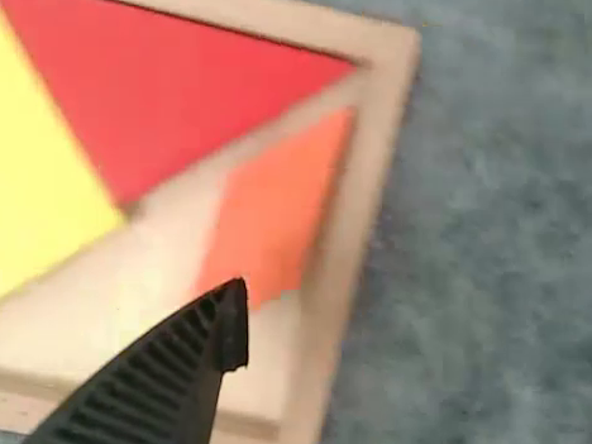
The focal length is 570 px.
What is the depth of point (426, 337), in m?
0.163
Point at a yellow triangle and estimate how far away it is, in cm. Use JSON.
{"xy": [15, 196], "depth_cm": 14.1}
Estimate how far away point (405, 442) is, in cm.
16.3
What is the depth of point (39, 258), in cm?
14.2
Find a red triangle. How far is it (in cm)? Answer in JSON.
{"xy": [156, 89], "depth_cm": 14.2}
